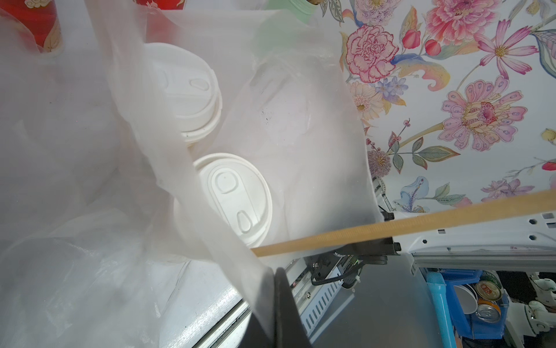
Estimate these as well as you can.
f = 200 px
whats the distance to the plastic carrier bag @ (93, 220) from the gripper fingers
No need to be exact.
27 cm
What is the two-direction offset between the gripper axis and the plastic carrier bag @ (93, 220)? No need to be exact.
left 23 cm / down 8 cm
